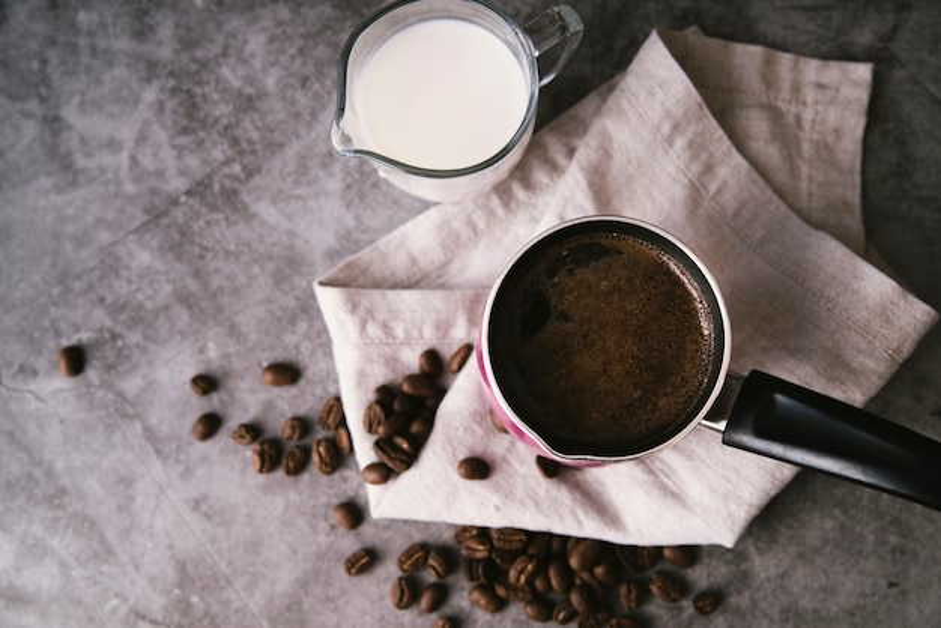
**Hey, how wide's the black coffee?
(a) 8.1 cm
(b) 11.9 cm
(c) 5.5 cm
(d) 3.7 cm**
a

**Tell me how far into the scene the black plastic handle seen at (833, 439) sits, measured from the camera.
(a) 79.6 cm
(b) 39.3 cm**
b

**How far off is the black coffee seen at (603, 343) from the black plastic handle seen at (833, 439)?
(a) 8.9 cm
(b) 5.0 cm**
a

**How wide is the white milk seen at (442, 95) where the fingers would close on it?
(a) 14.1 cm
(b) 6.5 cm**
b

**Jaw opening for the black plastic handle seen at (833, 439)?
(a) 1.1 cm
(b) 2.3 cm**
b

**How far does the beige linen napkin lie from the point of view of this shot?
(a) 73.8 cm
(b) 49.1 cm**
b

